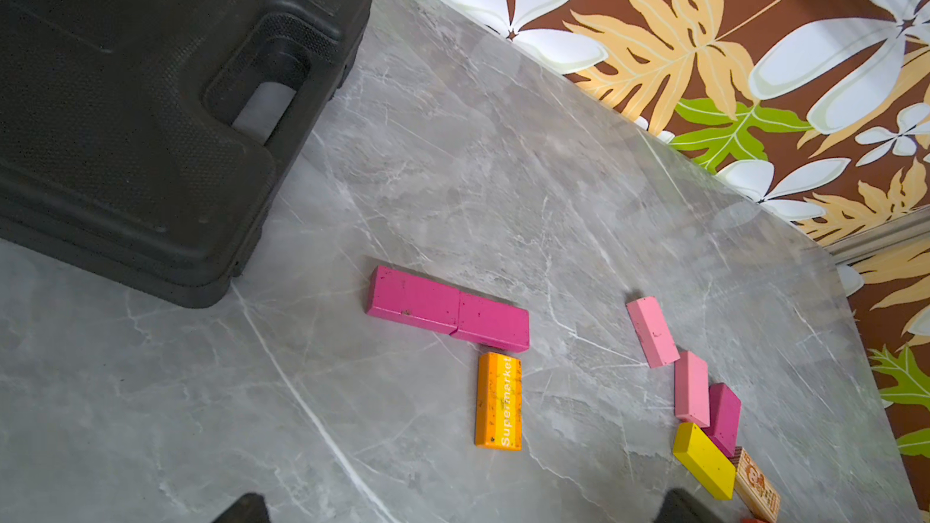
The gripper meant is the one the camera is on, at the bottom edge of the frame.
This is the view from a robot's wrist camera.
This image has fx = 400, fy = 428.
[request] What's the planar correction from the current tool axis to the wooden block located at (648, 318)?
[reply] right: 6.8 inches / down: 4.0 inches
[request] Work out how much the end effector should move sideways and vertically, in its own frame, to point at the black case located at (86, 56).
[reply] left: 6.1 inches / up: 3.7 inches
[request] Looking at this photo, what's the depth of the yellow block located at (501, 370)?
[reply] 10.8 inches
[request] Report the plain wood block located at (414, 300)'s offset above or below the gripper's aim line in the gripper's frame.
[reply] down: 1.4 inches
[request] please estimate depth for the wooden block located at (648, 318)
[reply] 14.6 inches
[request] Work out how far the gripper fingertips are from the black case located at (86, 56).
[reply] 8.8 inches
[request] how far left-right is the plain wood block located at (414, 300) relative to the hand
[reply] left: 1.2 inches
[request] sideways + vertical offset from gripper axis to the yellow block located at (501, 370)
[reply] right: 1.1 inches / down: 3.2 inches
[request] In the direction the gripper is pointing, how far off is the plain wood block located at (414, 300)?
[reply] 6.6 inches
